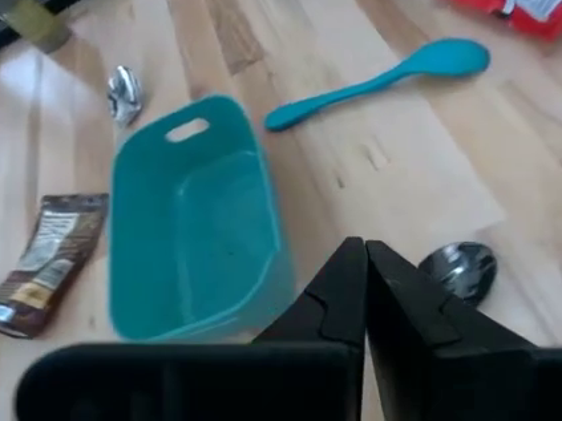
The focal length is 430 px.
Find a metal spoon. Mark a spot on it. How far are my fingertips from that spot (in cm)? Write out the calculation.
Where the fingertips would meet: pixel (366, 257), depth ~ 10.9 cm
Metal spoon: pixel (459, 268), depth ~ 23.0 cm
Ahead = object depth - fingertip depth = 23.0 - 10.9 = 12.1 cm
Right of the fingertips ~ 6.1 cm
Down from the fingertips ~ 2.7 cm
Distance = sqrt(ahead**2 + right**2 + down**2) = sqrt(12.1**2 + 6.1**2 + 2.7**2) = 13.8 cm
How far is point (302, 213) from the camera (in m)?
0.304
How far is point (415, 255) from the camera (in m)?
0.263
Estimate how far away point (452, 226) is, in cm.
26.3
